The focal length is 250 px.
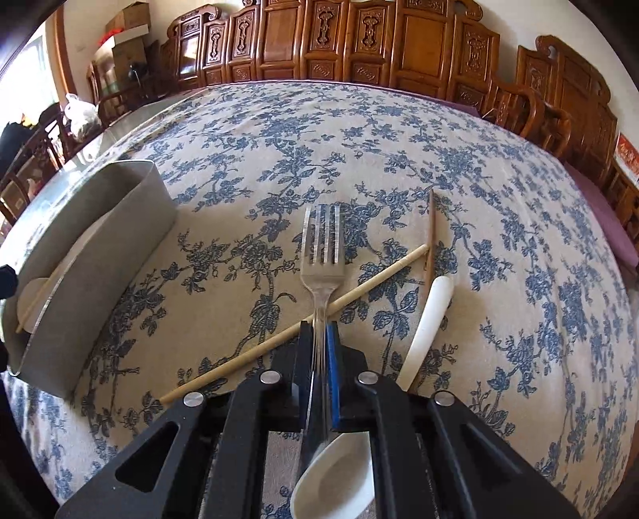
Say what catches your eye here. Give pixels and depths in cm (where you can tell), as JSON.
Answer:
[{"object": "darker chopstick", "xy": [430, 236], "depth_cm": 16.7}, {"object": "white spoon", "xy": [427, 323], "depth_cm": 12.2}, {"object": "metal fork", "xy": [322, 244], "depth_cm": 16.5}, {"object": "pale chopstick", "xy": [294, 328]}]

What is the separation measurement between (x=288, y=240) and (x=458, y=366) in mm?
135

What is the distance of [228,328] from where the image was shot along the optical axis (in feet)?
0.433

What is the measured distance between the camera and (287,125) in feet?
0.961

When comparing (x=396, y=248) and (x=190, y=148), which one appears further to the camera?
(x=190, y=148)

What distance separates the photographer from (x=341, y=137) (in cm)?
26.4

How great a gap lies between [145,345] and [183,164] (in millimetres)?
221

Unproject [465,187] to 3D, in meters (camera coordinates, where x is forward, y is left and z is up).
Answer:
(0.207, -0.149, 0.083)

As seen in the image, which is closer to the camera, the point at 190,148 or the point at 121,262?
the point at 121,262

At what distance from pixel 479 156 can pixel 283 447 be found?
1.232ft

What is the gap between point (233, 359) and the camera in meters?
0.120

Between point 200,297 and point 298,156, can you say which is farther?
point 298,156

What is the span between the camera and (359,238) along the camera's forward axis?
169 mm

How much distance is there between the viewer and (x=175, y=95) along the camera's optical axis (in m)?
1.093

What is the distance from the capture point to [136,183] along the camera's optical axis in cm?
18.2

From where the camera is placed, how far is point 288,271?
154 mm

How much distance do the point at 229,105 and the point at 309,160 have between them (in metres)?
0.305

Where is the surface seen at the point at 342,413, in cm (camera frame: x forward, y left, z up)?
(6.6, -0.8, -4.4)
